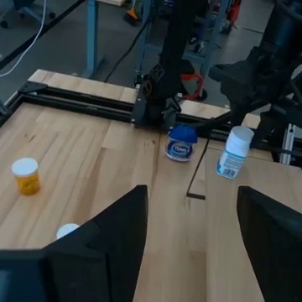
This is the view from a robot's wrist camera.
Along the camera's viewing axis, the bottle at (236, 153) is 0.435 m out.
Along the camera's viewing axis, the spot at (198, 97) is 2.580 m out.
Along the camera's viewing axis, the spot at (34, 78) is 0.881 m out.
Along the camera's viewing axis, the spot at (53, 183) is 0.599 m out.
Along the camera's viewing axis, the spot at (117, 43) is 3.408 m out.
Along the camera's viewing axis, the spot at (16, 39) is 3.151 m out.
